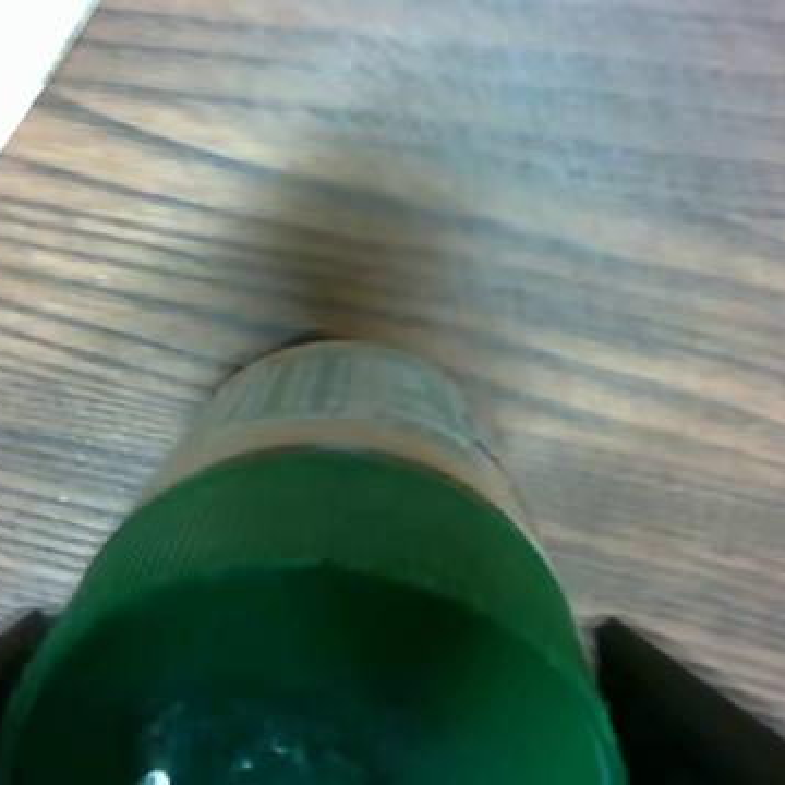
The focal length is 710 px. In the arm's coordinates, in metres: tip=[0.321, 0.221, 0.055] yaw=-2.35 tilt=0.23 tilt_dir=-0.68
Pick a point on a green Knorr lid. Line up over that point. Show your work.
Green Knorr lid: pixel (315, 589)
Spot straight below the gripper: (352, 493)
Error right in the picture ~ -0.001 m
Error up in the picture ~ 0.025 m, ignoring height (the point only appears below the landing spot because of the viewpoint)
Picture right, in the arm's axes = (cos(yaw), sin(yaw)) = (cos(-2.35), sin(-2.35)) = (-0.703, -0.711)
Picture up, in the arm's axes = (-sin(yaw), cos(yaw)) = (0.711, -0.703)
Move = error right * picture right + error up * picture up = -0.001 * (-0.703, -0.711) + 0.025 * (0.711, -0.703) = (0.018, -0.017) m
Goal = tip + move = (0.321, 0.221) + (0.018, -0.017) = (0.339, 0.204) m
Distance to move = sqrt(0.018**2 + (-0.017)**2) = 0.025 m
Lined up already (within 0.02 m)? 0.025 >= 0.02, so no
